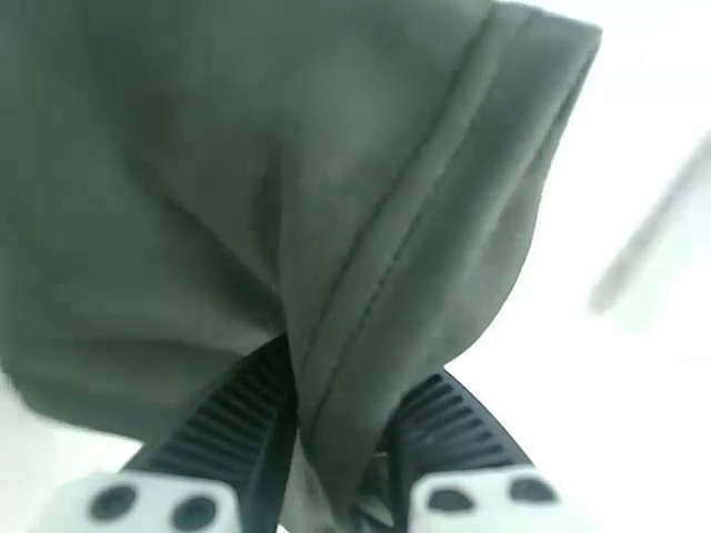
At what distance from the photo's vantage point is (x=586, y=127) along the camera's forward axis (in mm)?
163

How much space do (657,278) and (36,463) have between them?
26.0 centimetres

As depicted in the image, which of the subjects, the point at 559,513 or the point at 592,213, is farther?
the point at 592,213

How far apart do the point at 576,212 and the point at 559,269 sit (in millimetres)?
21

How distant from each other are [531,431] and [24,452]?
21.3 cm

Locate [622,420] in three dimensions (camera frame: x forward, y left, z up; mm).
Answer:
(205, -104, -62)

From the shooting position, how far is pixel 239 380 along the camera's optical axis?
10.5cm

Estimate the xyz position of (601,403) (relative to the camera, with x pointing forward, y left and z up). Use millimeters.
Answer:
(202, -94, -55)

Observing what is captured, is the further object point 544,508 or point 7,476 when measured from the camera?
point 7,476

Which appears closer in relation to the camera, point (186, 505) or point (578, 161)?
point (186, 505)

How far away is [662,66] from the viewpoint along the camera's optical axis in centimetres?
15.6

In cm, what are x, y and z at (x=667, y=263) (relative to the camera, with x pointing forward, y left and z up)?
(17.7, -10.6, 0.1)

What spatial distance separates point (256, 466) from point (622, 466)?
18.9 centimetres

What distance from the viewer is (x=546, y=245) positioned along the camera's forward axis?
0.583 ft

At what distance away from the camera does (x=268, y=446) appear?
9.1 centimetres

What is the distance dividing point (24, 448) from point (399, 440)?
0.20m

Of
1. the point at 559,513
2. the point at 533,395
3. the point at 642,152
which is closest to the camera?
the point at 559,513

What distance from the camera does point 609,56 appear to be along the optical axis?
15.5 centimetres

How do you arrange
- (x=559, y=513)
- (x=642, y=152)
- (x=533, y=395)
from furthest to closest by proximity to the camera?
1. (x=533, y=395)
2. (x=642, y=152)
3. (x=559, y=513)

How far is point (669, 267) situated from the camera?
178 millimetres

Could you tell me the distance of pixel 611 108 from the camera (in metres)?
0.16

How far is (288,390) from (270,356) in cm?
1.2

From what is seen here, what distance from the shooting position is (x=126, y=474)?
0.253ft
